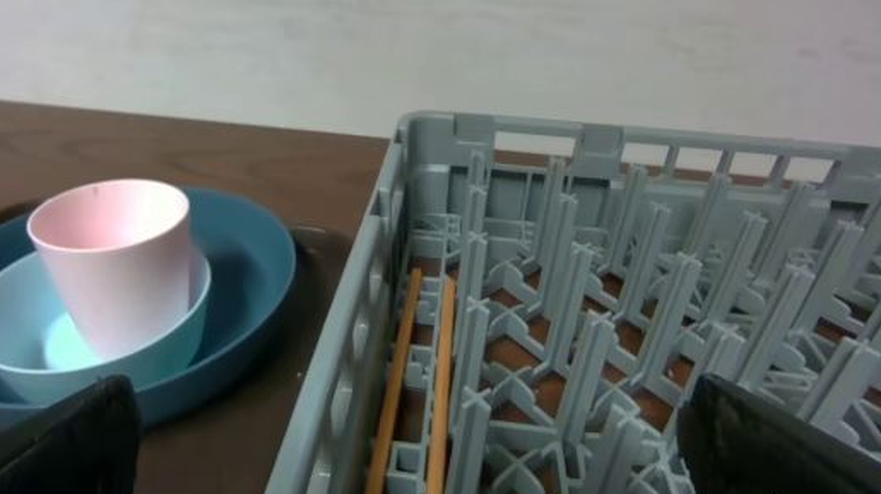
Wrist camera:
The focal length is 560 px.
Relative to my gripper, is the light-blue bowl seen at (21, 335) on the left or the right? Left
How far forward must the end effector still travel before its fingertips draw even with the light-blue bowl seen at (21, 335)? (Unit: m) Approximately 0.177 metres
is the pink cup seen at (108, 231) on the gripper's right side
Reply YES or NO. NO
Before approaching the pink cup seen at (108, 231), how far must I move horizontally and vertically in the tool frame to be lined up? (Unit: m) 0.168 metres to the left; 0.064 metres down
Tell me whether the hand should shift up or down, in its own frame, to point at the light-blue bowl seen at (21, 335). Down
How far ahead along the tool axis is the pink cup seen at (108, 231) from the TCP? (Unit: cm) Approximately 21.0 centimetres
